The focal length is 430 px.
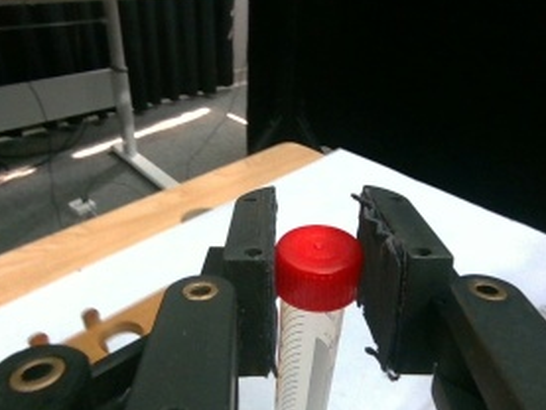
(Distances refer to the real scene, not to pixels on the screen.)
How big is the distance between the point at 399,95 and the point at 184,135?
1212 millimetres

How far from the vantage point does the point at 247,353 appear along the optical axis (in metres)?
0.079

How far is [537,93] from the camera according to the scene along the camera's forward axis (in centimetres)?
89.2

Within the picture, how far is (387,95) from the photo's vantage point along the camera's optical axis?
124.1 centimetres

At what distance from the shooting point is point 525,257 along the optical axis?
0.442 m

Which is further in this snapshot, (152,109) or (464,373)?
(152,109)

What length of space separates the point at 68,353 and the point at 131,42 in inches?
91.24

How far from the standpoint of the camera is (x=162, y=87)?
2.385 meters

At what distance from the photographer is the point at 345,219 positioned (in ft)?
1.590

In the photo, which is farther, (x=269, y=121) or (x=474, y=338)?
(x=269, y=121)

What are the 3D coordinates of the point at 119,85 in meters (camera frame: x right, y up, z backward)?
(-0.593, 0.460, -1.661)

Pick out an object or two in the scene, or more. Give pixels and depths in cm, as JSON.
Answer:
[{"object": "red cap", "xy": [318, 269], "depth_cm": 8.5}]

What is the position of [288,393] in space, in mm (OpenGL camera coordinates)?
(4, -47, -107)

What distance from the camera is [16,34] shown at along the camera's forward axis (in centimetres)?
173.7

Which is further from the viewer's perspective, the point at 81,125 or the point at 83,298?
the point at 81,125

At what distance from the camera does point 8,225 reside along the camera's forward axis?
1450 mm

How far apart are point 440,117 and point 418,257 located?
1.141 meters

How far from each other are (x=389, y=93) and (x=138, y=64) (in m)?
1.462
